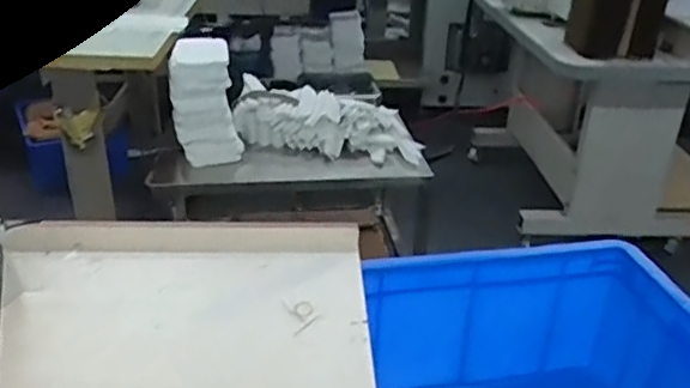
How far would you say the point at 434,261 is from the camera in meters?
0.781

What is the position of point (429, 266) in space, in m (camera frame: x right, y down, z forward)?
(0.098, 0.084, 0.783)

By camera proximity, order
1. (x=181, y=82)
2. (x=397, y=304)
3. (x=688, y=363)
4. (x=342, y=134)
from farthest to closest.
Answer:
1. (x=342, y=134)
2. (x=181, y=82)
3. (x=397, y=304)
4. (x=688, y=363)

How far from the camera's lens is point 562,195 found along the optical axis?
2314 millimetres

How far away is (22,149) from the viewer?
2.625 metres

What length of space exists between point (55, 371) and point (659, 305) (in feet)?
2.003

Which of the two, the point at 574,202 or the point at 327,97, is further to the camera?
the point at 574,202

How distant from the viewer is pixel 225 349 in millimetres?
568

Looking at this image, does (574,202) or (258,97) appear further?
(574,202)

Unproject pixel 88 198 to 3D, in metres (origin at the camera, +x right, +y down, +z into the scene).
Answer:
(-0.815, 0.013, 2.132)

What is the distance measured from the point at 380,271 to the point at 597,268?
0.262m

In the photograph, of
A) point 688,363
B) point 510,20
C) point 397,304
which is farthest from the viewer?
point 510,20

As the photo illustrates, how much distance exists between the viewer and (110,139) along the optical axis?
2.693 m

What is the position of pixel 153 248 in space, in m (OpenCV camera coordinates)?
(-0.202, 0.058, 0.710)

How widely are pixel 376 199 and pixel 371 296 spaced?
154.8cm

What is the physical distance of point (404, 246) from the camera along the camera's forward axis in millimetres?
1880

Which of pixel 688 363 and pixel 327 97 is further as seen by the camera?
pixel 327 97

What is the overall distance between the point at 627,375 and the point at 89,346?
1.970ft

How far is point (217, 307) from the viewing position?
61.7 centimetres

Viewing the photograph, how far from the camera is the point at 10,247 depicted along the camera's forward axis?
673 millimetres

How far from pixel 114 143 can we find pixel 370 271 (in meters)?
2.163

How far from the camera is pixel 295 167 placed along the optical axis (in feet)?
6.148

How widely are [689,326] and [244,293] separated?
0.455 meters
